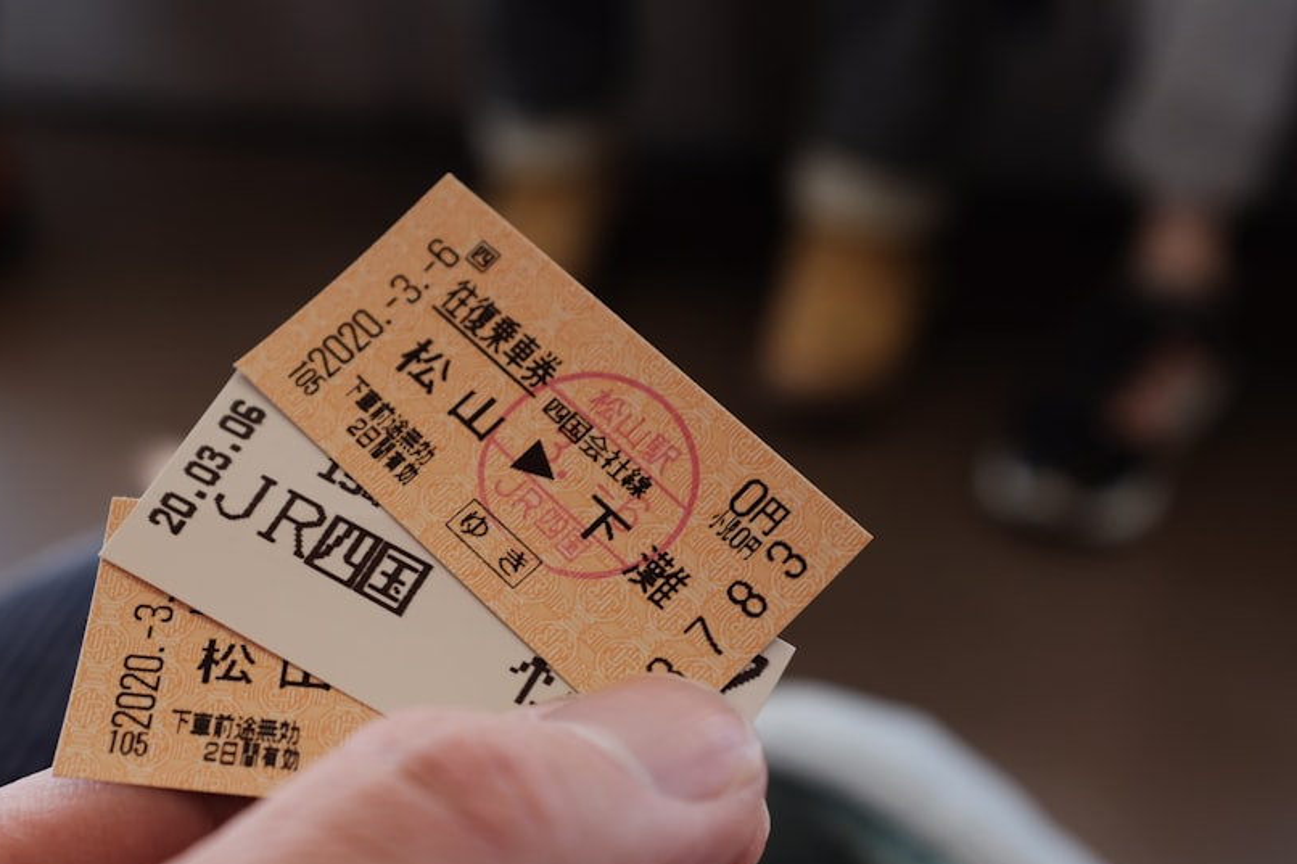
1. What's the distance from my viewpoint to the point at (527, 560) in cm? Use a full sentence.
Measured from the camera, the point at (527, 560) is 18.4cm away.
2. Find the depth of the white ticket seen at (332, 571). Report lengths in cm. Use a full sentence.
The photo places the white ticket seen at (332, 571) at a depth of 18.4cm.
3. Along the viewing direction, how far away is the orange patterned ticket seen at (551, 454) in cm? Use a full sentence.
The orange patterned ticket seen at (551, 454) appears at a camera distance of 18.3cm.
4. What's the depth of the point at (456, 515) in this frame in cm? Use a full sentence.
From where the picture was taken, the point at (456, 515) is about 18.5cm away.
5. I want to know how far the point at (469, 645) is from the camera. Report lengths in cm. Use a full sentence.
Seen from the camera, the point at (469, 645) lies at a depth of 18.4cm.
